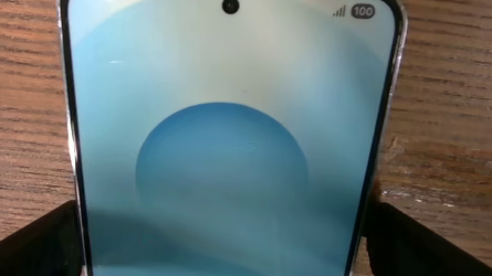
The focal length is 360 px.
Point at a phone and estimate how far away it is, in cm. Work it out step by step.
Position in the image: (231, 70)
Edges: (69, 129), (381, 129)
Apparent size = 381 − 69 = 312 px
Real size ≈ 7.4 cm
Distance = focal length × real size / apparent size = 360 × 7.4 / 312 = 8.5 cm
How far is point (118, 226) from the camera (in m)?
0.09
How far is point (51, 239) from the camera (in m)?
0.08
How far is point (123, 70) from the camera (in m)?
0.08
